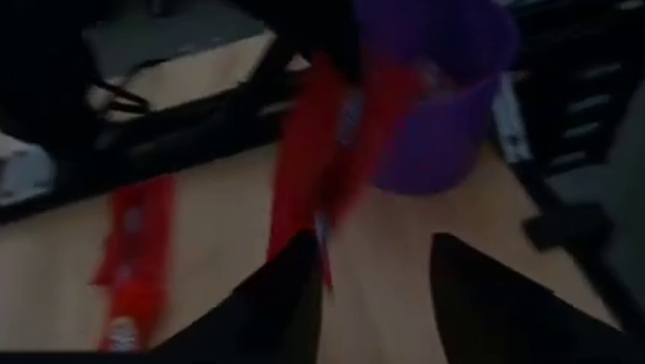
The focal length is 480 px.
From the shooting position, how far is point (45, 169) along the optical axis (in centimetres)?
46.8

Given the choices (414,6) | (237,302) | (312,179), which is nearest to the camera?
(237,302)

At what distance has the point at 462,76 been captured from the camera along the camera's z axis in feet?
1.36

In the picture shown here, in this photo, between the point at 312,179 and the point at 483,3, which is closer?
the point at 312,179

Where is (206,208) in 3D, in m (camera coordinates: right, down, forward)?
(-0.102, 0.023, 0.430)

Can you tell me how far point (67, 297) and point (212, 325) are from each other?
389 mm

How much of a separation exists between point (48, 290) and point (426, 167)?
0.32m

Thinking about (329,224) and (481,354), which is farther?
(329,224)

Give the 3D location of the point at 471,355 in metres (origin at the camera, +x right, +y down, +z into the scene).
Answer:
(0.026, 0.030, 0.083)

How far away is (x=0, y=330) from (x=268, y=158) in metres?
0.26

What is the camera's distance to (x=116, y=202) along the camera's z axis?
45.3 centimetres

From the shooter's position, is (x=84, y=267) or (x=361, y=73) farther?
(x=84, y=267)

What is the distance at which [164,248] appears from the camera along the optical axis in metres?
0.41

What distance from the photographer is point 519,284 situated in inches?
3.12

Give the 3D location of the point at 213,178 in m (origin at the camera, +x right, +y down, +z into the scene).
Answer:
(-0.101, -0.004, 0.453)

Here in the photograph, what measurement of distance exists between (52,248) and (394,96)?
0.36 m

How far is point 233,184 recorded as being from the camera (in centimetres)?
44.3

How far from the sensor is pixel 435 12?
394 mm

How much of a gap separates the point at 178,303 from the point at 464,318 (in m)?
0.33

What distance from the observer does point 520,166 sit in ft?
1.30

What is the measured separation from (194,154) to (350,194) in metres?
0.29

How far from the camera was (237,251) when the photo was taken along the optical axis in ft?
1.29

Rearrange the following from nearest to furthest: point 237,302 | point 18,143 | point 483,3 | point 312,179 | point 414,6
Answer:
1. point 237,302
2. point 312,179
3. point 483,3
4. point 414,6
5. point 18,143
